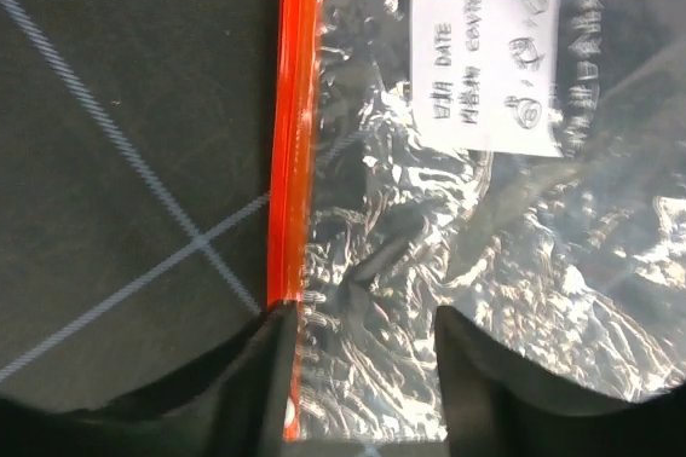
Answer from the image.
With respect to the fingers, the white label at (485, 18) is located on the right.
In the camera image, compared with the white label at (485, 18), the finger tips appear lower.
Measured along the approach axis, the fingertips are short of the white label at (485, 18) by 0.076 m.
